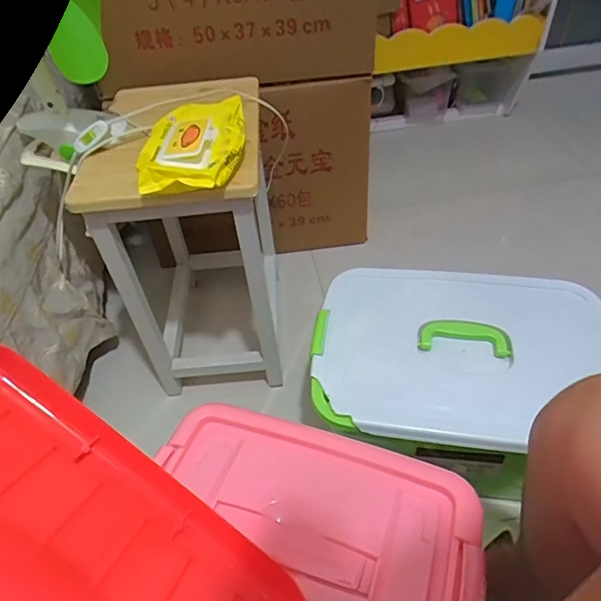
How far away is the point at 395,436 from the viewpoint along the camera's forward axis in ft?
1.967

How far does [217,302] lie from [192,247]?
0.151 metres

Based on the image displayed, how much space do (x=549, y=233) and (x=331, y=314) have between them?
986 millimetres

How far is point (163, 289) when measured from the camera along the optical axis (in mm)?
1356

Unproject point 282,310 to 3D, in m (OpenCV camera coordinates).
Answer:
(-0.040, 0.021, 1.081)

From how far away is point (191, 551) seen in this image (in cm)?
28.6

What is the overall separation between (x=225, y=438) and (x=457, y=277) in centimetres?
50.6

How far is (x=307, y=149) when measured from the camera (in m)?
1.034

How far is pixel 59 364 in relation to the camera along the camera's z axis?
796 millimetres

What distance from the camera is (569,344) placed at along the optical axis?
0.705 m

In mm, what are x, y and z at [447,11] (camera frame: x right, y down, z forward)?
(439, -864, 1470)

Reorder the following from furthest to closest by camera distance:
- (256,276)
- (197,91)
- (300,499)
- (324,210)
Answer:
(324,210) > (197,91) > (256,276) > (300,499)

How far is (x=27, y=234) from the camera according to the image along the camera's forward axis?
0.781 meters

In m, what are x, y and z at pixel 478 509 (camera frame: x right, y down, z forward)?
(0.131, 0.154, 0.362)

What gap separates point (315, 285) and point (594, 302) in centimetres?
60.9

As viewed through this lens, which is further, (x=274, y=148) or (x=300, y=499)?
(x=274, y=148)

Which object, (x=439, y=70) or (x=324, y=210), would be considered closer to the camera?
(x=324, y=210)

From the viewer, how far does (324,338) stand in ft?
2.314

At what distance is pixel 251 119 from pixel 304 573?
0.627 m

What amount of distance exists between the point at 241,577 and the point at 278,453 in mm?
125

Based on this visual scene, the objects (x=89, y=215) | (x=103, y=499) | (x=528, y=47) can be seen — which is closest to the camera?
(x=103, y=499)

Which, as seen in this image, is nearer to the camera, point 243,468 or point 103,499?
point 103,499

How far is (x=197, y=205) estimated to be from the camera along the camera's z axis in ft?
2.054
